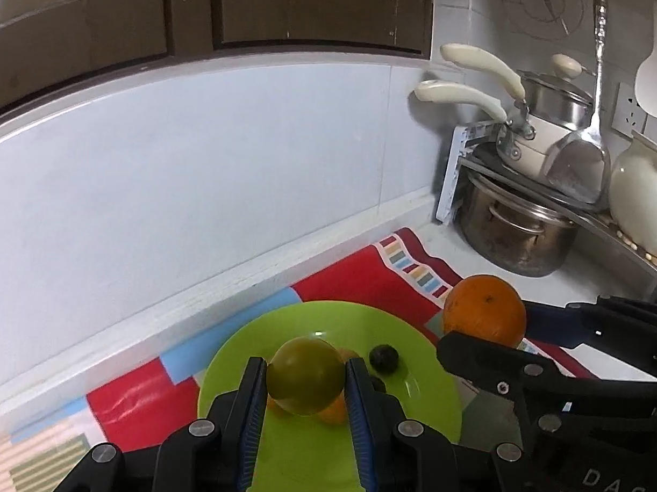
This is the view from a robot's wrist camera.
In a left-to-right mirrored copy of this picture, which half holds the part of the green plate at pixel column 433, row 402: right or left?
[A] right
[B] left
[B] left
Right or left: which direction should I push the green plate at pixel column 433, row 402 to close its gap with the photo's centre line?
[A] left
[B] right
[A] left
